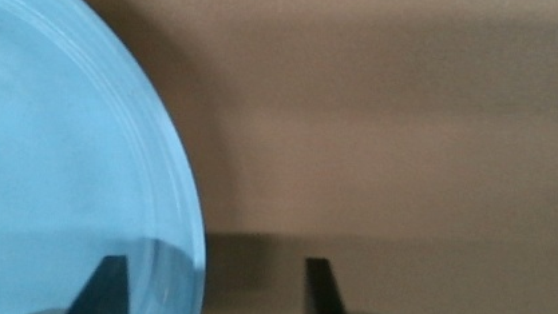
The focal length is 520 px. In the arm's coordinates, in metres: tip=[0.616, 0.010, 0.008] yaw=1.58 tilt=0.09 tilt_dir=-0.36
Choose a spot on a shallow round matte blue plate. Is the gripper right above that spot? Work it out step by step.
Shallow round matte blue plate: at (2, 148)
Spot straight below the gripper: (222, 266)
Offset right in the image ≈ -0.068 m
Offset up in the image ≈ 0.044 m
Image right, in the arm's axes = (cos(yaw), sin(yaw)) = (cos(1.58), sin(1.58)) = (-0.009, 1.000)
Image up, in the arm's axes = (-sin(yaw), cos(yaw)) = (-1.000, -0.009)
Move = offset right * image right + offset up * image up = -0.068 * (-0.009, 1.000) + 0.044 * (-1.000, -0.009) = (-0.043, -0.068) m
New position = tip + move = (0.616, 0.010) + (-0.043, -0.068) = (0.573, -0.058) m
Distance to move = sqrt((-0.043)^2 + (-0.068)^2) = 0.080 m
Lined up (within 0.02 m)? 0.080 >= 0.02, so no
